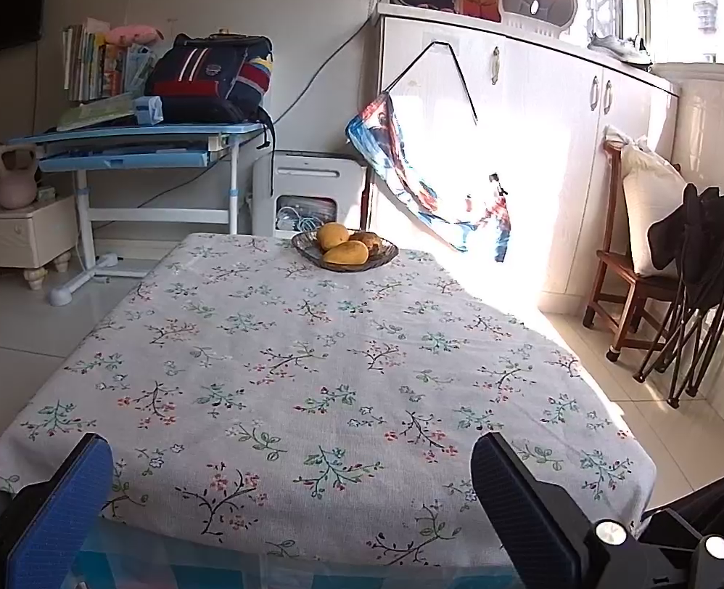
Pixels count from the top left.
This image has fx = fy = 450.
Calculate the distance from the surface at 467,28 to the surface at 102,75.
a) 0.78 meters
b) 0.31 meters
c) 0.49 meters
d) 1.23 meters
d
The surface at 467,28 — depth?
a) 1.20 meters
b) 0.58 meters
c) 0.14 meters
d) 0.28 meters
a
the camera and the surface at 84,183 more than 2.2 meters apart?
a) Yes
b) No
b
what is distance between the surface at 157,204 and the surface at 27,216
a) 0.26 meters
b) 0.50 meters
b
Estimate how far from the lens the surface at 27,216 is.
a) 0.77 meters
b) 1.17 meters
b
